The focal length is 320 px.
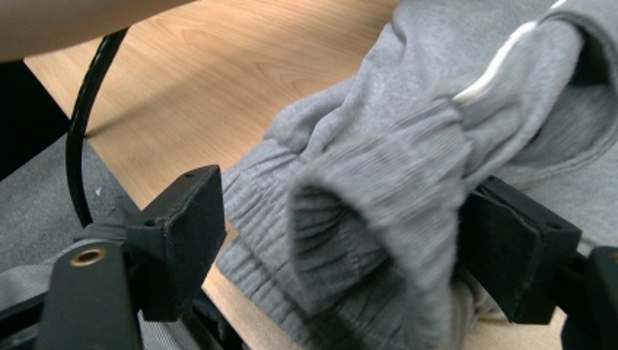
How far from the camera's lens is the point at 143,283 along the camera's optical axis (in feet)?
0.218

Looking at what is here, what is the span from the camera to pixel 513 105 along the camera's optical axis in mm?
87

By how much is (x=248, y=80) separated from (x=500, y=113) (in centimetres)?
20.4

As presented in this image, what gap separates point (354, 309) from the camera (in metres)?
0.112

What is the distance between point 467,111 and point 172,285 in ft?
0.277

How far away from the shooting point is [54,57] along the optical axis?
36.4cm

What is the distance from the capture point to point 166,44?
324 mm

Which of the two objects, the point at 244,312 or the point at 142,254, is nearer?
the point at 142,254

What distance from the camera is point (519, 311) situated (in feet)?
0.226

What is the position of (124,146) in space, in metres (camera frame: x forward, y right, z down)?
(0.242, -0.141, -0.022)

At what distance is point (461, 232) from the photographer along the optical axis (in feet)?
0.293

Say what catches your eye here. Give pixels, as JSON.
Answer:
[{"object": "ribbed cuff", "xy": [365, 219]}]

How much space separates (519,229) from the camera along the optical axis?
0.227 ft

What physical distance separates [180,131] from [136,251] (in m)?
0.187

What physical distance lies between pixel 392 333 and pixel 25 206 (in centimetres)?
158.9

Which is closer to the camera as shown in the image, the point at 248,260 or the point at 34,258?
the point at 248,260

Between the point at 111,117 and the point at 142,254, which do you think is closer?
the point at 142,254

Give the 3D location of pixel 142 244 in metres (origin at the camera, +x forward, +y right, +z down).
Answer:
(0.066, -0.035, 0.015)
